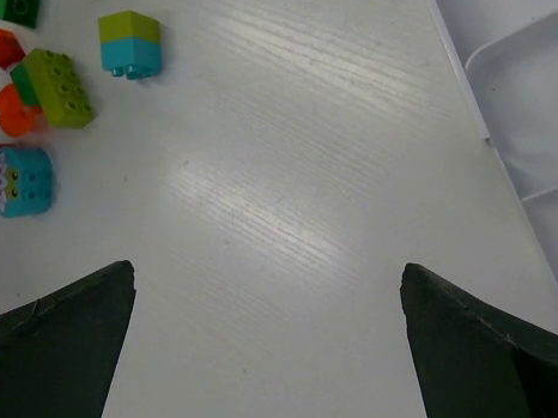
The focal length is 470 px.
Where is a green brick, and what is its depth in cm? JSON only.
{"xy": [61, 94], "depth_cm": 37.7}
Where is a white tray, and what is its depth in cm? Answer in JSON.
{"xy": [543, 43], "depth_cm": 25.6}
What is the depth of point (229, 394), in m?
0.373
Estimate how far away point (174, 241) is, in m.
0.379
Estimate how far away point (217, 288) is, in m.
0.366
